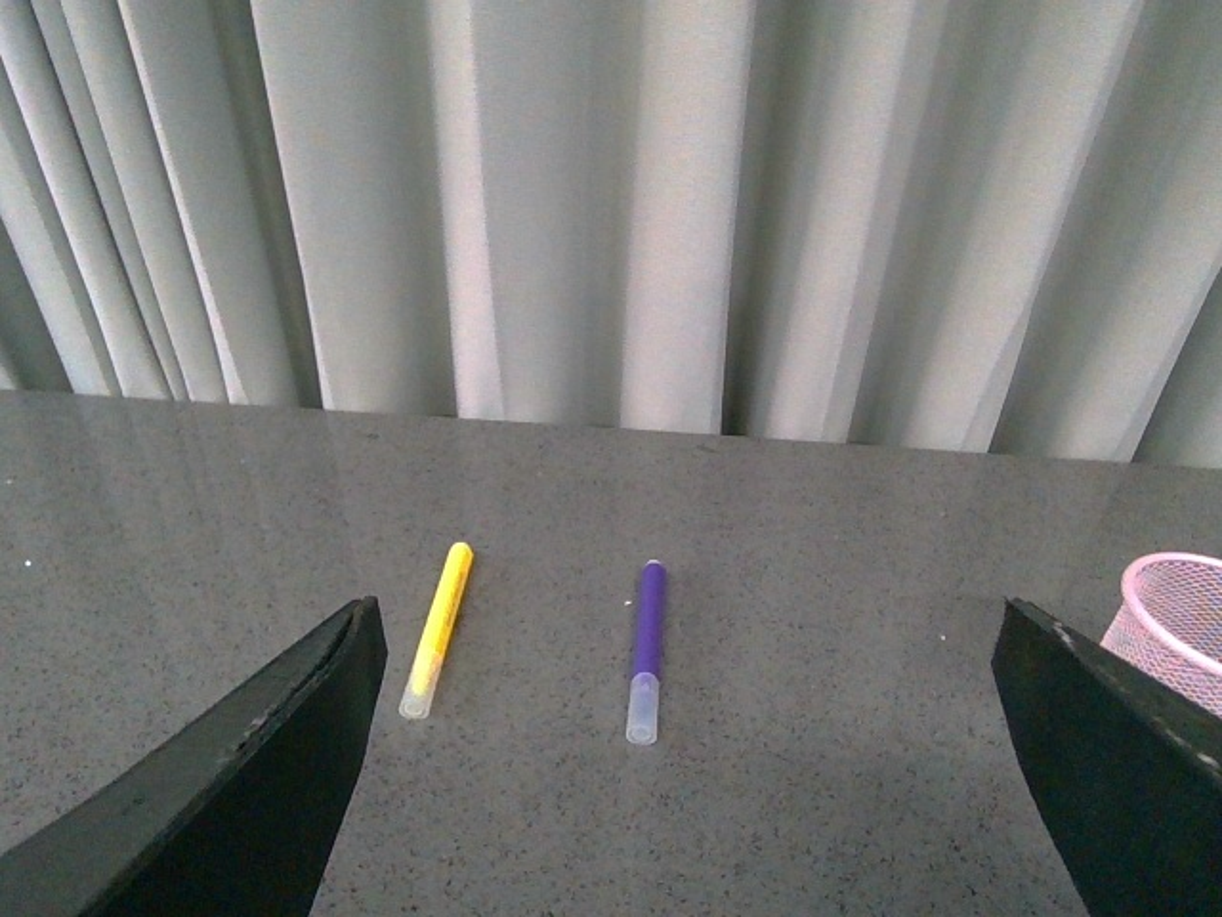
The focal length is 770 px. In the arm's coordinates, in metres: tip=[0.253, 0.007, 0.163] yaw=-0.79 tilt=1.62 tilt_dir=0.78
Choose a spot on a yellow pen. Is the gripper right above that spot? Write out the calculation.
Yellow pen: pixel (430, 654)
Going straight down, the gripper lands: below the picture
Offset right in the picture: about -0.101 m
Offset up in the picture: about 0.248 m
Picture right, in the arm's axes = (cos(yaw), sin(yaw)) = (cos(-0.79), sin(-0.79)) = (0.704, -0.710)
Picture up, in the arm's axes = (-sin(yaw), cos(yaw)) = (0.710, 0.704)
Move = offset right * picture right + offset up * picture up = -0.101 * (0.704, -0.710) + 0.248 * (0.710, 0.704) = (0.105, 0.246) m
New position = tip + move = (0.253, 0.007) + (0.105, 0.246) = (0.358, 0.253) m
Length of the move = sqrt(0.105^2 + 0.246^2) = 0.267 m
Lined up (within 0.02 m)? 0.267 >= 0.02, so no
